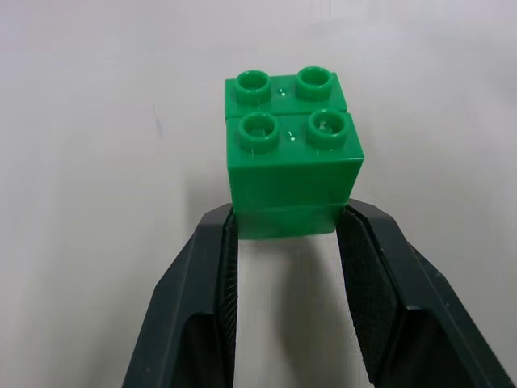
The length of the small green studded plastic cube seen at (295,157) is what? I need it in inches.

around 2 inches

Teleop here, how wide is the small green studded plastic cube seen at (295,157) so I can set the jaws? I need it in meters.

Looks like 0.03 meters.

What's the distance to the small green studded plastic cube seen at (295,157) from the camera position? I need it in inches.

Approximately 3 inches.

